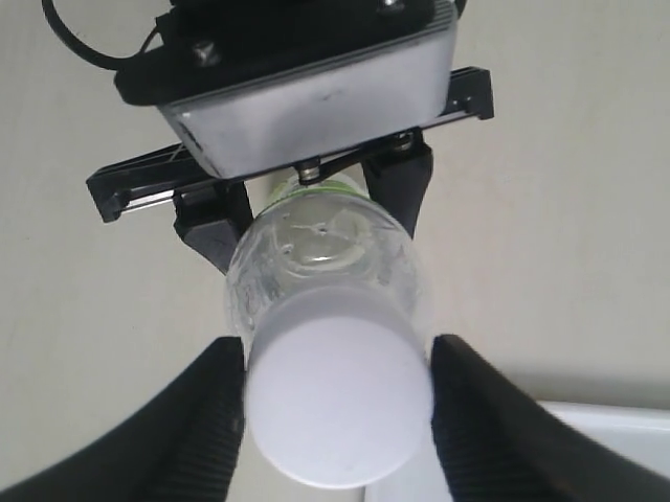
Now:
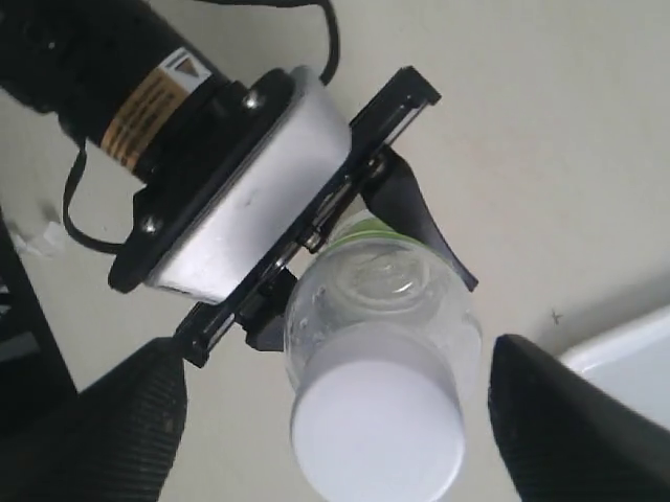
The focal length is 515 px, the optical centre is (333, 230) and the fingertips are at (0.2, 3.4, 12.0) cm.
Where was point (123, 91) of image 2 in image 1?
out of view
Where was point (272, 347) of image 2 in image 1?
[196, 247]
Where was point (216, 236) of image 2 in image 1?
[271, 111]
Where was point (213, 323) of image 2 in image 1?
[146, 187]
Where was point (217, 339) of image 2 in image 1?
[138, 205]
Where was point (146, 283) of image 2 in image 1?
[161, 110]
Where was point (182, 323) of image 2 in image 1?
[114, 167]
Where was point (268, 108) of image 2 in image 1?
[402, 17]
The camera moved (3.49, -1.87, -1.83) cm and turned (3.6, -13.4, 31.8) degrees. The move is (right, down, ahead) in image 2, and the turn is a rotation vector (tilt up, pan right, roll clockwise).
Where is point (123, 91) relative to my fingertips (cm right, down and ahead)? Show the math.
Same point in image 1: out of view, so can't triangulate
Depth ~ 19.2 cm
Right of the camera = (x - centre x) * depth / focal length = (123 - 333) * 19.2 / 515 = -7.8 cm
Down from the camera = (y - centre y) * depth / focal length = (91 - 230) * 19.2 / 515 = -5.2 cm
From the fingertips = (right, down, depth) - fingertips = (-7.8, -5.2, 19.2) - (0.2, 3.4, 12.0) = (-8.0, -8.6, 7.2) cm
If I closed now, would that point be between the fingertips? no
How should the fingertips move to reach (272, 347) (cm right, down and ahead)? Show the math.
Same point in image 1: (196, 247)
Lens distortion: small
Without the rotation = (196, 247) rotated by (-3.6, 13.4, -31.8) degrees = (350, 313)
Disparity in x = 350 - 272 = 78 px
Pixels from centre = 350 - 333 = 17 px
Depth = (focal length * move right - pixels from centre * move ahead) / disparity = (515 * 3.49 - 17 * (-1.83)) / 78 = (1797.35 - (-31.11)) / 78 = 1828.46 / 78 = 23.4 cm
Right of the camera = (x - centre x) * depth / focal length = (272 - 333) * 23.4 / 515 = -2.8 cm
Down from the camera = (y - centre y) * depth / focal length = (347 - 230) * 23.4 / 515 = 5.3 cm
From the fingertips = (right, down, depth) - fingertips = (-2.8, 5.3, 23.4) - (0.2, 3.4, 12.0) = (-3.0, 1.9, 11.4) cm
If I closed now, would that point be between the fingertips? no
